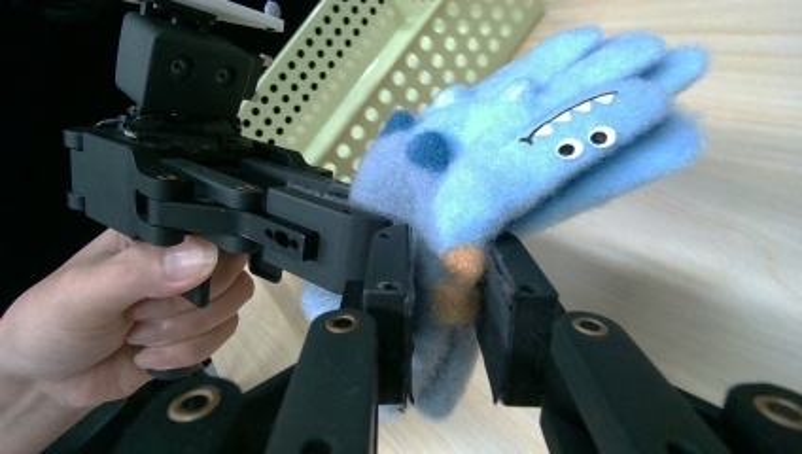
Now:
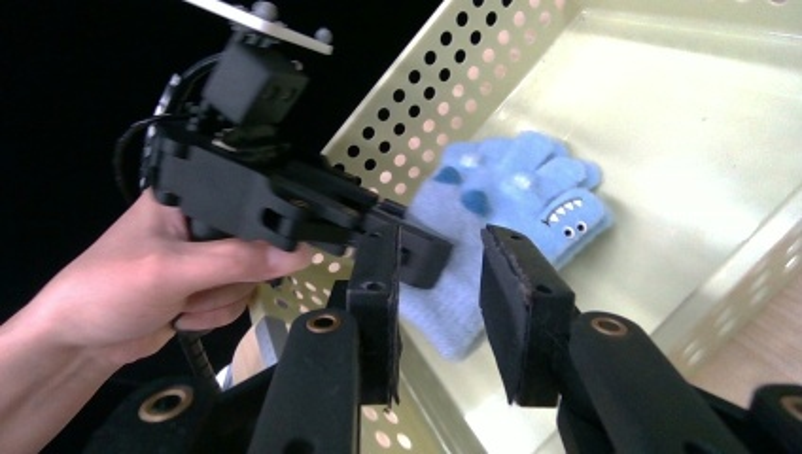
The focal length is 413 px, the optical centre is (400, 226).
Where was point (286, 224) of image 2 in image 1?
moved
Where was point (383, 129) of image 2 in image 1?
[283, 86]
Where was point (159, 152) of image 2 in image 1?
moved
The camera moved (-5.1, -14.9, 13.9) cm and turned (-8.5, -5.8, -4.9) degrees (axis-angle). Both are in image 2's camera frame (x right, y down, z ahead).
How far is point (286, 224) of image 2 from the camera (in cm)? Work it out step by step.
In image 1: it moved, so can't triangulate
Depth ≈ 16.3 cm
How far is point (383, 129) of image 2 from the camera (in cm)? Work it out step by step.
In image 1: (283, 86)
Lens distortion: small
With the camera's turn undone = (283, 86) rotated by (8.5, 5.8, 4.9) degrees = (336, 9)
Parallax in y = 9 - 129 = -120 px
Pixels from centre = 9 - 226 = -217 px
Depth = (focal length × move down - pixels from centre × move ahead) / parallax = (413 × (-14.9) - (-217) × 13.9) / (-120) = (-6153.7 - (-3016.3)) / (-120) = -3137.4 / (-120) = 26.1 cm
